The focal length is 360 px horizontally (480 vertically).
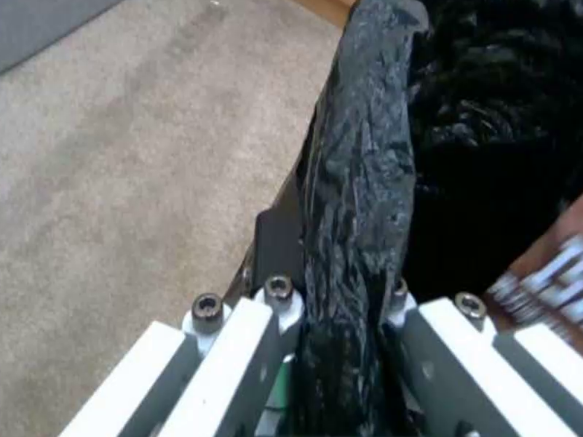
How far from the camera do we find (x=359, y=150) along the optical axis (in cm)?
10.4

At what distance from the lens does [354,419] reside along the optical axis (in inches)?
3.53

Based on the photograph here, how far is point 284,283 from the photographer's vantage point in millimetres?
102

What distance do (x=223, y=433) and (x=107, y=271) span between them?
405mm

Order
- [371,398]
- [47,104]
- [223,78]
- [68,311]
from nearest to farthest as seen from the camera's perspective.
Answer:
[371,398] → [68,311] → [47,104] → [223,78]

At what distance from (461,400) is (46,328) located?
0.414 m

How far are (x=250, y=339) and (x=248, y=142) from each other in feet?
1.774

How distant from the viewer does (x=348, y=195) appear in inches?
3.96

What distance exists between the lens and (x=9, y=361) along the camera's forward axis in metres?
0.338

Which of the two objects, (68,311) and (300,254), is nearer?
(300,254)

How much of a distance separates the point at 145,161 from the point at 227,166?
0.123m

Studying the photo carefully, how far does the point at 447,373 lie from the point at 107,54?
67.4 centimetres

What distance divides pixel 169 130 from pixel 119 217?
0.152 meters

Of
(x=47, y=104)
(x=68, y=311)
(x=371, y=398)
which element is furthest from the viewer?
(x=47, y=104)

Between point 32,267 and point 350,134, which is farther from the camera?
point 32,267

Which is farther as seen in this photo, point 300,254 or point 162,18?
point 162,18

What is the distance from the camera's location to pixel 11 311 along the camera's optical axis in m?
0.359

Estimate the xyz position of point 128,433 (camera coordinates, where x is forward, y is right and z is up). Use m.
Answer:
(0.067, -0.031, -0.030)

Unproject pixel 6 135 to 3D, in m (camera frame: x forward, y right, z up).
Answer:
(0.458, -0.383, 0.084)

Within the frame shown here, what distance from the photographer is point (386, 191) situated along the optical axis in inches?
3.96

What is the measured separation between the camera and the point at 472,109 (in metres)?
0.183

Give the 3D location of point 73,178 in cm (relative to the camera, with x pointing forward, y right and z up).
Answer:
(45.9, -29.1, 4.0)

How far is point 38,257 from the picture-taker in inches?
15.58
